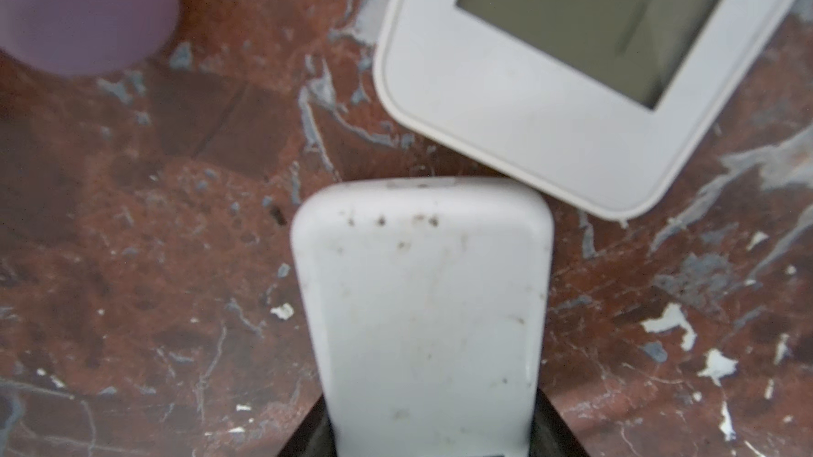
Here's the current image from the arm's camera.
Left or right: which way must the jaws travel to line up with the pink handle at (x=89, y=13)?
left
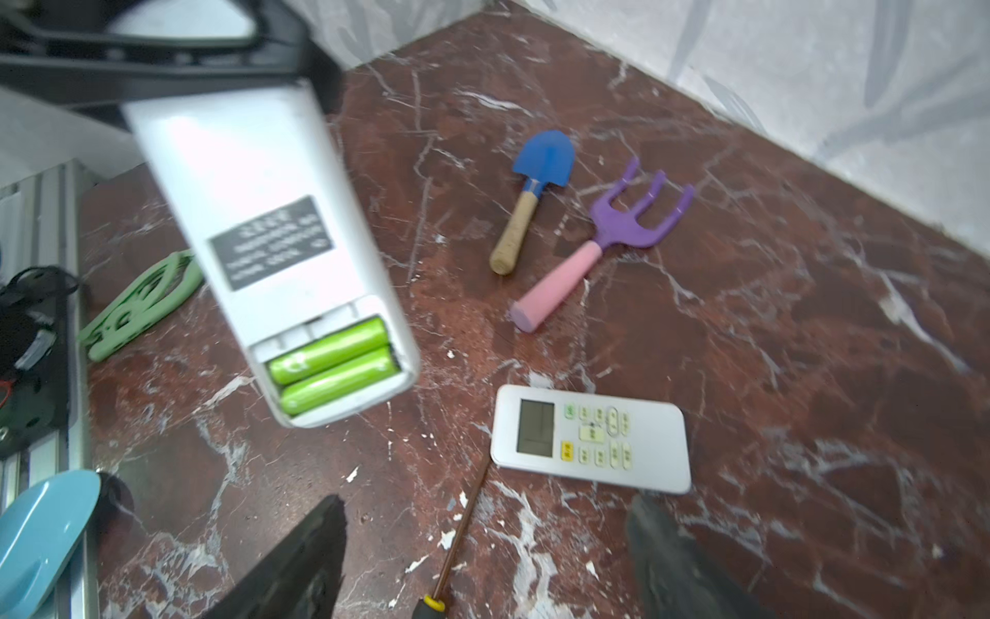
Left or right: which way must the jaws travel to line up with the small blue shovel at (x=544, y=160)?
right
